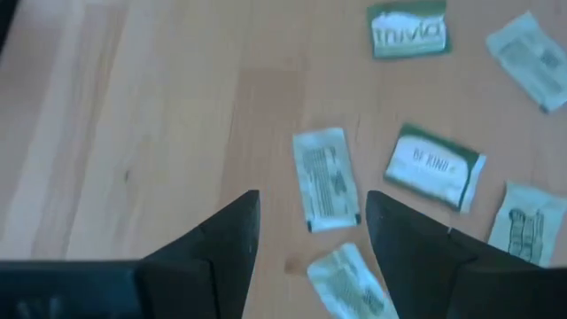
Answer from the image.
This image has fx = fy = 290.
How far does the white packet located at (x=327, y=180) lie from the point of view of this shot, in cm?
Roughly 17.8 centimeters.
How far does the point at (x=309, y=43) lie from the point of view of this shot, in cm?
Roughly 19.8 centimeters.
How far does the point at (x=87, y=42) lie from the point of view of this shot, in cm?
Roughly 21.3 centimeters.
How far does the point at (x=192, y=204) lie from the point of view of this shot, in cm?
Roughly 18.3 centimeters.
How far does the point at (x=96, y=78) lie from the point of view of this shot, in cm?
Roughly 20.6 centimeters.
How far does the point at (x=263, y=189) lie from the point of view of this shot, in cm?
Roughly 18.1 centimeters.
